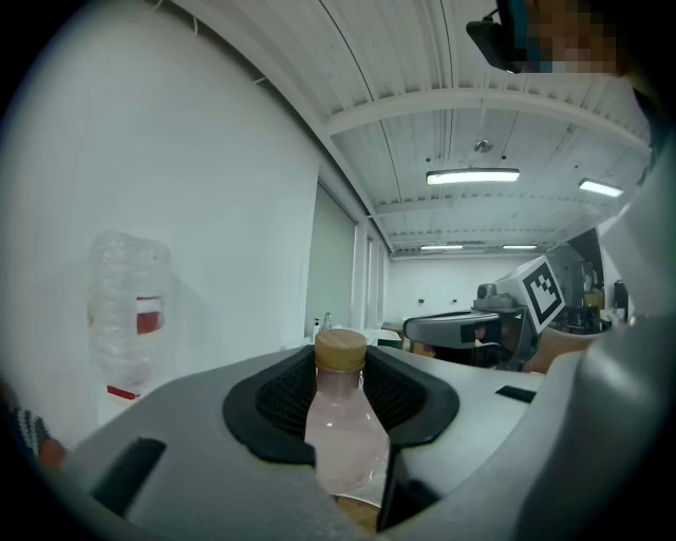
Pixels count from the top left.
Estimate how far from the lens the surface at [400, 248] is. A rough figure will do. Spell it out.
Four hundred seventy-three centimetres

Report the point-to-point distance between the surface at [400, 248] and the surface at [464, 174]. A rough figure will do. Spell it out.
Three hundred forty-five centimetres

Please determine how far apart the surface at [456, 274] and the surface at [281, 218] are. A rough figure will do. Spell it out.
Five hundred twenty-six centimetres

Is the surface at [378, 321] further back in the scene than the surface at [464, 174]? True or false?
True

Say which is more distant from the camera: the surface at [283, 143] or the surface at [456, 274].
The surface at [456, 274]

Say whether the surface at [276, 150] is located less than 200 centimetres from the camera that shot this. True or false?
True

